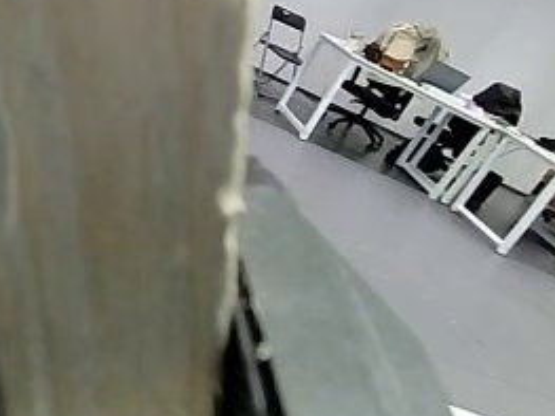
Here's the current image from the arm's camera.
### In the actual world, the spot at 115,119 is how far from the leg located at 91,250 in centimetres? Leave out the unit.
1.3

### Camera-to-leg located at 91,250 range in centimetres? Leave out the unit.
5.8

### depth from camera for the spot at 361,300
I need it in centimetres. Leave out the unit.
6.6

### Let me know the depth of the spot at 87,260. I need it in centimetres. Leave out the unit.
5.8

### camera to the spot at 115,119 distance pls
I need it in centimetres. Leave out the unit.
5.4

